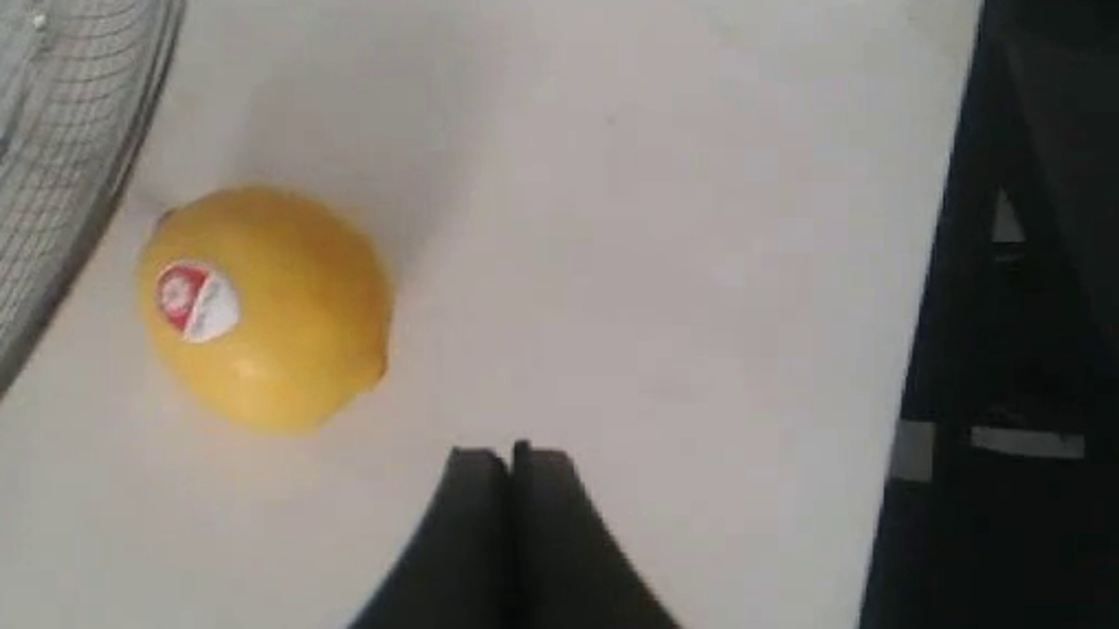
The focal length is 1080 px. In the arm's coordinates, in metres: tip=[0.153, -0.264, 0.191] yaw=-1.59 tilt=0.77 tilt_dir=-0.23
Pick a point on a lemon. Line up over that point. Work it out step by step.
Lemon: pixel (267, 313)
Where the gripper would land: (362, 619)
Offset right in the picture ~ -0.030 m
Offset up in the picture ~ 0.061 m
Picture right, in the arm's axes = (cos(yaw), sin(yaw)) = (cos(-1.59), sin(-1.59)) = (-0.019, -1.000)
Picture up, in the arm's axes = (-sin(yaw), cos(yaw)) = (1.000, -0.019)
Move = offset right * picture right + offset up * picture up = -0.030 * (-0.019, -1.000) + 0.061 * (1.000, -0.019) = (0.062, 0.029) m
Target = tip + move = (0.153, -0.264) + (0.062, 0.029) = (0.215, -0.235) m
Distance to move = sqrt(0.062**2 + 0.029**2) = 0.068 m
Lined up to begin with (within 0.02 m)? 0.068 >= 0.02, so no
